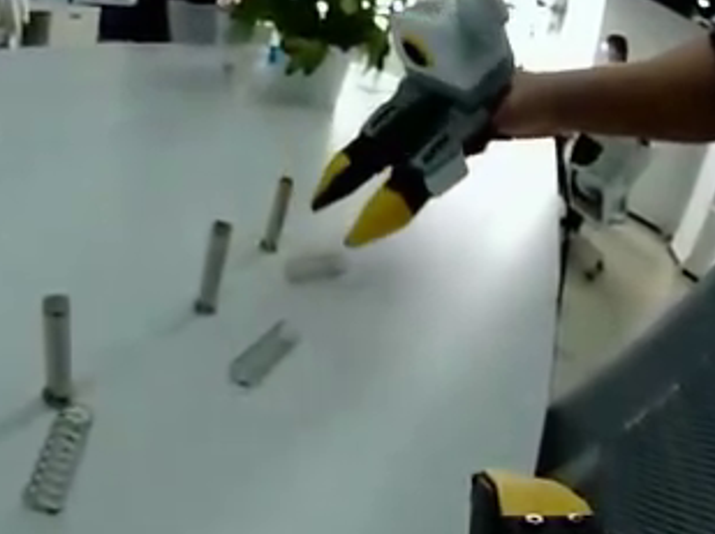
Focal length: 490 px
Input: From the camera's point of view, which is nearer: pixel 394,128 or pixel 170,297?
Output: pixel 170,297
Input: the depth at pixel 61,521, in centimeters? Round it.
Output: 14 centimetres
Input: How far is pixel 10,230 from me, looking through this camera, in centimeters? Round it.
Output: 28 centimetres
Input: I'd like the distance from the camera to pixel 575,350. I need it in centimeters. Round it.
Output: 225 centimetres
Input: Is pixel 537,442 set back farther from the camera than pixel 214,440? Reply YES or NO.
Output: YES
